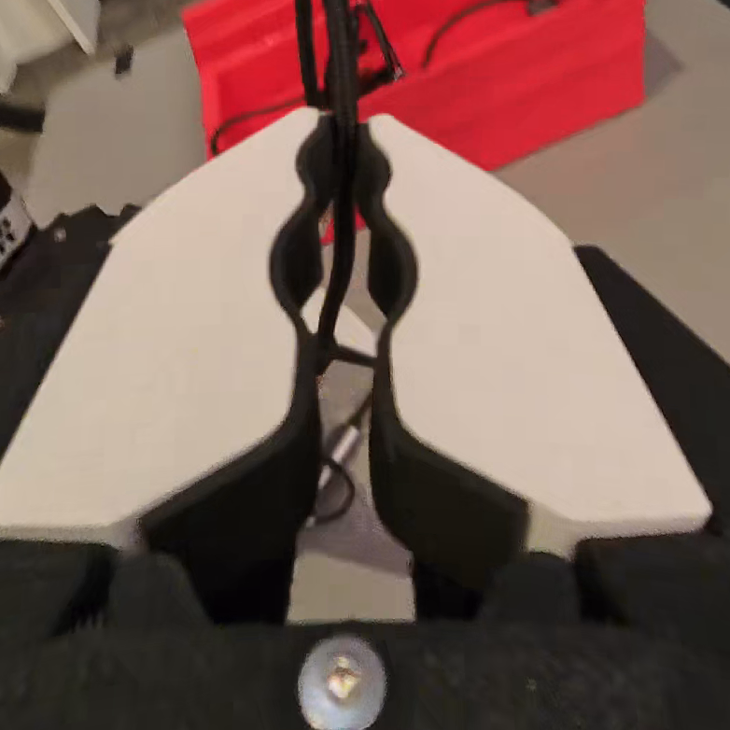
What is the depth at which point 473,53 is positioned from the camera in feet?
1.252

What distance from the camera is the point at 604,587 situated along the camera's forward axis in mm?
67

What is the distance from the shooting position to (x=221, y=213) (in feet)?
0.325

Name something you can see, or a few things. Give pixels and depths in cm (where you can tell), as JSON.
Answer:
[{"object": "red bin", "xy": [574, 41], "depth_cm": 39.2}, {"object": "doubled black cable", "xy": [322, 2]}]

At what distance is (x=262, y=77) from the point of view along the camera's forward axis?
0.575 metres

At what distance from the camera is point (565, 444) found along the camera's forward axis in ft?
0.248

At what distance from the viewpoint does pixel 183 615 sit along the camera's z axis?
6.4 centimetres

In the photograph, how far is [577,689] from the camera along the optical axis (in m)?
0.058

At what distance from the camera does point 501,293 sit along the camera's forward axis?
8.9 centimetres
